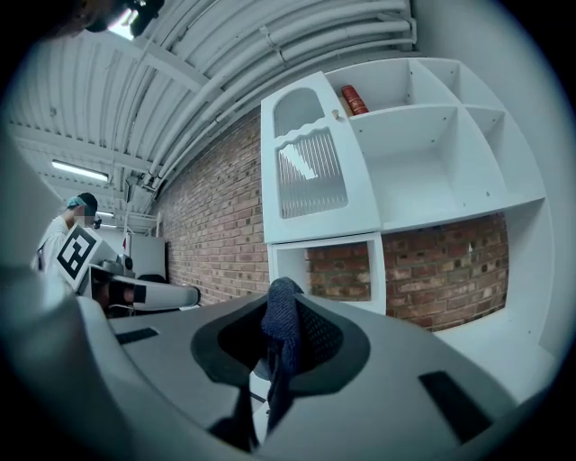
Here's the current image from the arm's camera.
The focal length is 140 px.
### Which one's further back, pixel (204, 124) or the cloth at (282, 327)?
pixel (204, 124)

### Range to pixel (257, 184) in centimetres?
~86.4cm

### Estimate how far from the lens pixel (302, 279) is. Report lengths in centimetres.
~51.5cm

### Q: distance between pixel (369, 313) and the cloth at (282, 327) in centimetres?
~5.3cm

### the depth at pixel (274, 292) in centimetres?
~9.9cm

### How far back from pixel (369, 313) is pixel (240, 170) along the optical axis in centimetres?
~90.8cm

